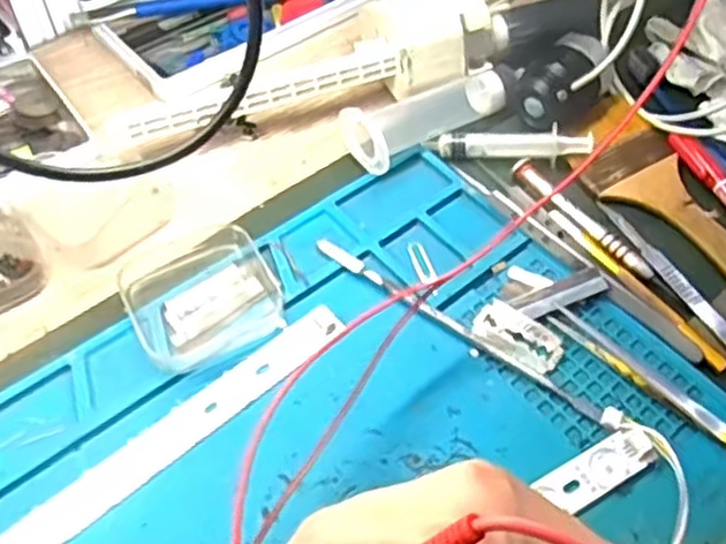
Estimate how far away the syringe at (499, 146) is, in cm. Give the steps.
Edges: (423, 146), (594, 142)
True size ≈ 9.5 cm
Apparent size = √((594 - 423)² + (146 - 142)²) = 171 px
Focal length ≈ 800 px
Distance = focal length × true size / apparent size = 800 × 9.5 / 171 = 44.4 cm
